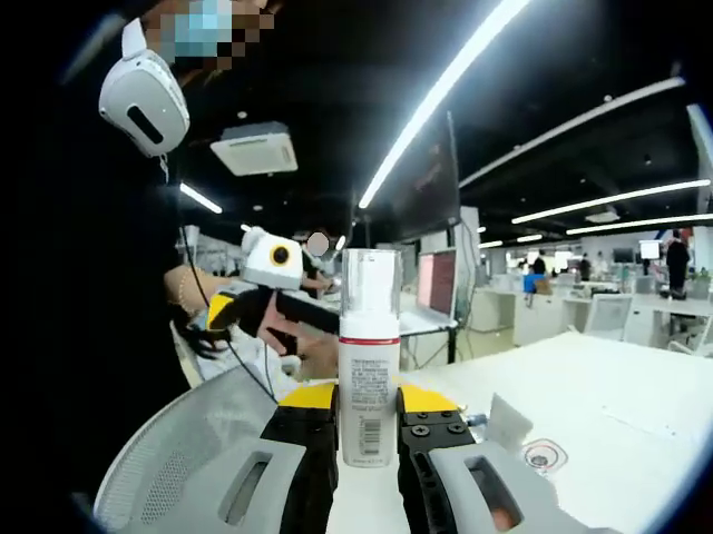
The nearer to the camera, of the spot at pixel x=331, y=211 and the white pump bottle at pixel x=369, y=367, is the white pump bottle at pixel x=369, y=367.
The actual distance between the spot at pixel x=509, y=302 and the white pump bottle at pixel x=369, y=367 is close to 404 centimetres.
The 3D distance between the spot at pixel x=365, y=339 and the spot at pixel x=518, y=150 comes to 358 centimetres.
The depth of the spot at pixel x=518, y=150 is 244 centimetres.
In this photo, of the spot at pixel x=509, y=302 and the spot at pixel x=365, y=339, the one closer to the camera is the spot at pixel x=365, y=339.
